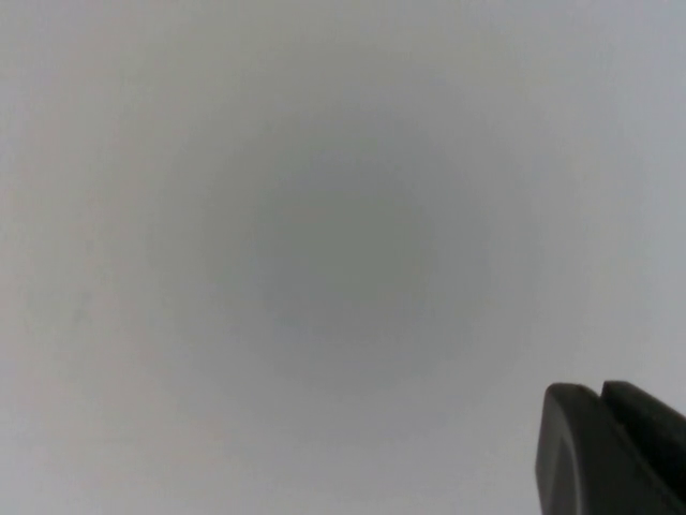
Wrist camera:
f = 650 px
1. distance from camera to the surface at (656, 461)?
It's roughly 9.2 centimeters from the lens.
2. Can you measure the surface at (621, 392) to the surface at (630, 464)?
My estimate is 2.5 centimeters.
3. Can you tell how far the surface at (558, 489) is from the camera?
The surface at (558, 489) sits about 10.4 centimeters away.
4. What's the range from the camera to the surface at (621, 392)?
It's 10.9 centimeters away.
